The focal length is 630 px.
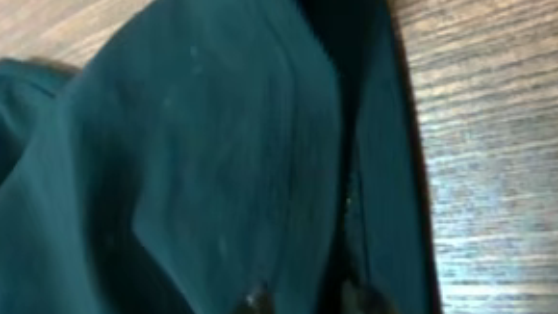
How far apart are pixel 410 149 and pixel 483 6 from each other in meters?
0.033

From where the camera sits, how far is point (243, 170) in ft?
0.514

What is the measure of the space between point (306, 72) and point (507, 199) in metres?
0.053

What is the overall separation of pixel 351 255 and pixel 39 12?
0.656ft

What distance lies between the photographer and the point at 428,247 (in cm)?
12.7

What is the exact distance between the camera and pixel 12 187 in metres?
0.231

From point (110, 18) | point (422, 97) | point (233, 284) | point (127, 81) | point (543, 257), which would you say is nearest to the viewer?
point (543, 257)

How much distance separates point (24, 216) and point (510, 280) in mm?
171

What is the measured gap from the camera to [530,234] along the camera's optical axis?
0.112m

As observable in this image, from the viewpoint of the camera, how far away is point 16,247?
8.88 inches

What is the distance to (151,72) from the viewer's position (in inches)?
7.10

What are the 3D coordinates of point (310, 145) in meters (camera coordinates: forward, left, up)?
(0.143, -0.008, 0.003)

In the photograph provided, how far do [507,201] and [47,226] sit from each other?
0.514 feet

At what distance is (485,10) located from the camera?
0.121 meters

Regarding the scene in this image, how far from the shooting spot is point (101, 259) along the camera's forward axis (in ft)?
0.611

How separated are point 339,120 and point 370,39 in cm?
2.0

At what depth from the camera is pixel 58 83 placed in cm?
23.7

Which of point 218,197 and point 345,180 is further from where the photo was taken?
point 218,197

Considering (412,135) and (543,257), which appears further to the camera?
(412,135)

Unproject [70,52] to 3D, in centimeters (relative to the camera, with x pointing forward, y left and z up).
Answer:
(24.8, 8.2, 4.1)

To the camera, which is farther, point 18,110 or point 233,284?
point 18,110

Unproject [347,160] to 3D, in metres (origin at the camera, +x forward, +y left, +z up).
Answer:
(0.139, -0.015, -0.001)

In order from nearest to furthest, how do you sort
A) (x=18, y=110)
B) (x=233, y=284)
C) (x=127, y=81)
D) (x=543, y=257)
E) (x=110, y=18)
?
(x=543, y=257) → (x=233, y=284) → (x=127, y=81) → (x=110, y=18) → (x=18, y=110)
